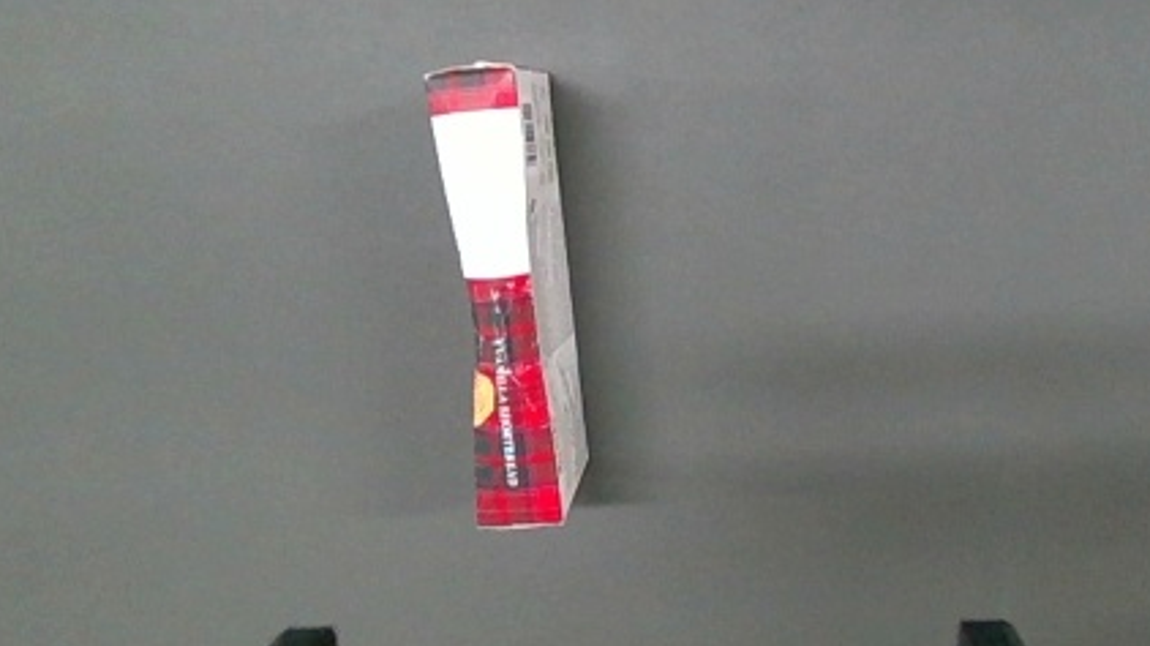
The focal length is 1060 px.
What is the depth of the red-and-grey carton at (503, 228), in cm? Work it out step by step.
Physical span: about 21.0 cm
Endpoints: (485, 62), (536, 526)
Span in pixels = sqrt((536 - 485)^2 + (526 - 62)^2) = 467 px
Depth = focal length * physical span / span in pixels = 1060 * 21.0 / 467 = 47.7 cm
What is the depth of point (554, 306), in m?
0.494
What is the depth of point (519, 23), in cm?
51.8
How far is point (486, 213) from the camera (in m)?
0.450
